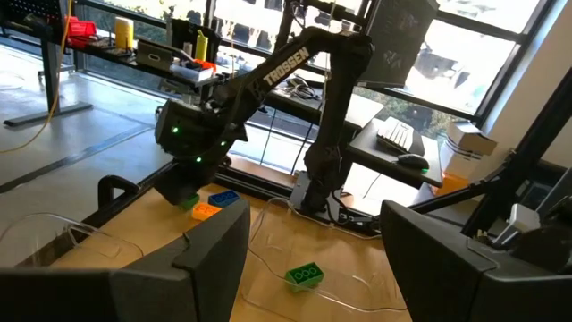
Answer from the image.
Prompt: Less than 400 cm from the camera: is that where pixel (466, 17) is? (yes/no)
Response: Yes

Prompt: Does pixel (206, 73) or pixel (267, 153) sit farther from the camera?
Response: Pixel (267, 153)

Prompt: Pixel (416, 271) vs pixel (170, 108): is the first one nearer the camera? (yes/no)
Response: Yes

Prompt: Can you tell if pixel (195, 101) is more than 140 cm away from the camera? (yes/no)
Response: Yes

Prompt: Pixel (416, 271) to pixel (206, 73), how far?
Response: 214 cm

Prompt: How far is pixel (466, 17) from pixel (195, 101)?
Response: 290 cm

